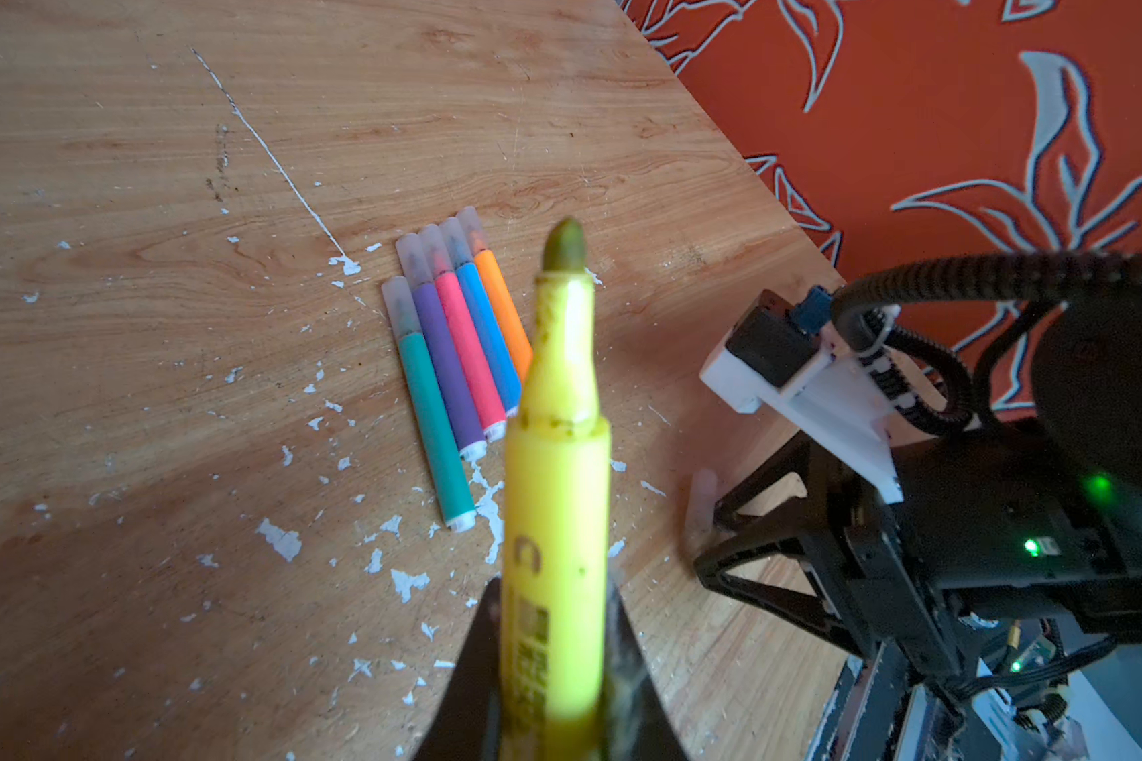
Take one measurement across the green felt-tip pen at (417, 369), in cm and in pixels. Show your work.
True size ≈ 13.4 cm
Edge pixels: (391, 278), (464, 530)
Size in the image = sqrt((464 - 391)^2 + (530 - 278)^2) = 262 px
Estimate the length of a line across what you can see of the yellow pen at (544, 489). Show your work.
True size ≈ 1.4 cm
Edge pixels: (505, 488), (608, 491)
Size in the image = sqrt((608 - 505)^2 + (491 - 488)^2) = 103 px
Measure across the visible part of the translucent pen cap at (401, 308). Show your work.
True size ≈ 3.5 cm
Edge pixels: (392, 277), (409, 334)
Size in the image = sqrt((409 - 392)^2 + (334 - 277)^2) = 59 px
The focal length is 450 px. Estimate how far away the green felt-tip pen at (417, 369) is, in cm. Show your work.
Distance from the camera = focal length * true size / size in the image = 450 * 13.4 / 262 = 23.0 cm
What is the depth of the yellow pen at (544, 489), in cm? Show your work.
Distance from the camera = focal length * true size / size in the image = 450 * 1.4 / 103 = 6.1 cm
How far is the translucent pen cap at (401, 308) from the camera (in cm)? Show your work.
Distance from the camera = focal length * true size / size in the image = 450 * 3.5 / 59 = 26.7 cm
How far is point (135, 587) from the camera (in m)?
0.162
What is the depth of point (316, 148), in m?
0.293
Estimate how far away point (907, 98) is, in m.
0.526
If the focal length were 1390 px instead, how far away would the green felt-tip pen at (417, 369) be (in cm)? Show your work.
Distance from the camera = focal length * true size / size in the image = 1390 * 13.4 / 262 = 71.1 cm
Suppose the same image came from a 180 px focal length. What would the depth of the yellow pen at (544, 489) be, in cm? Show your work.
Distance from the camera = focal length * true size / size in the image = 180 * 1.4 / 103 = 2.4 cm
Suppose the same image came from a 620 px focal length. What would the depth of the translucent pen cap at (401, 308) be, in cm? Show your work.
Distance from the camera = focal length * true size / size in the image = 620 * 3.5 / 59 = 36.8 cm
